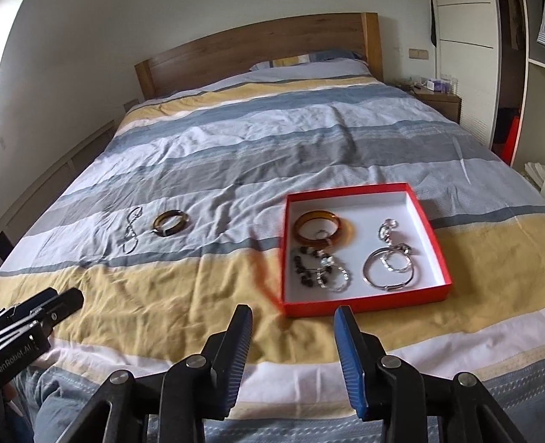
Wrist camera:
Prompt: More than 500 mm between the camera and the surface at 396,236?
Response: no

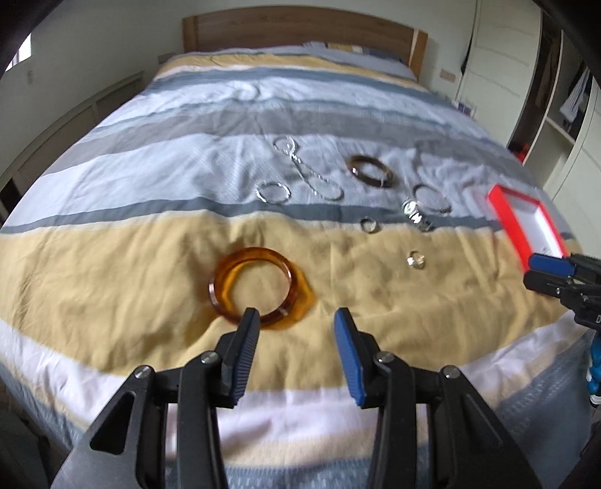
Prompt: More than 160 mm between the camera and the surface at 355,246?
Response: yes

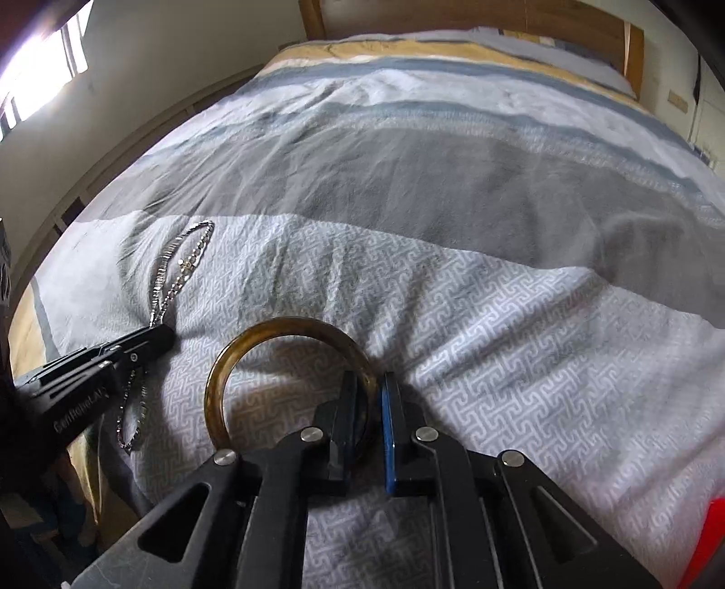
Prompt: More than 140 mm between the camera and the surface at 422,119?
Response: yes

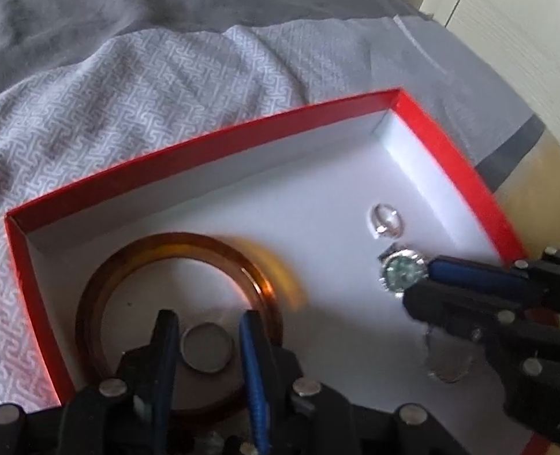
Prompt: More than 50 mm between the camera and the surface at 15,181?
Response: yes

